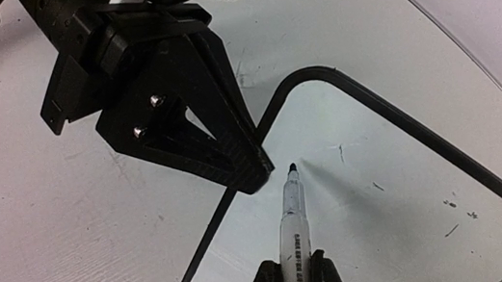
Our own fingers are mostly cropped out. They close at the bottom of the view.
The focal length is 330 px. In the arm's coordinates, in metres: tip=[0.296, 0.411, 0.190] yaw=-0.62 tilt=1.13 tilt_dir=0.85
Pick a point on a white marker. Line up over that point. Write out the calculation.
White marker: pixel (294, 224)
Going straight down, the gripper lands at: (302, 274)
Offset right in the picture ~ -0.002 m
Offset up in the picture ~ 0.017 m
Picture right, in the arm's axes = (cos(yaw), sin(yaw)) = (cos(-0.62), sin(-0.62)) = (0.814, -0.581)
Picture up, in the arm's axes = (-sin(yaw), cos(yaw)) = (0.581, 0.814)
Move = offset right * picture right + offset up * picture up = -0.002 * (0.814, -0.581) + 0.017 * (0.581, 0.814) = (0.008, 0.015) m
New position = tip + move = (0.296, 0.411) + (0.008, 0.015) = (0.304, 0.426) m
Length of the move = sqrt(0.008**2 + 0.015**2) = 0.017 m
Lined up to begin with (within 0.02 m)? 0.017 < 0.02, so yes
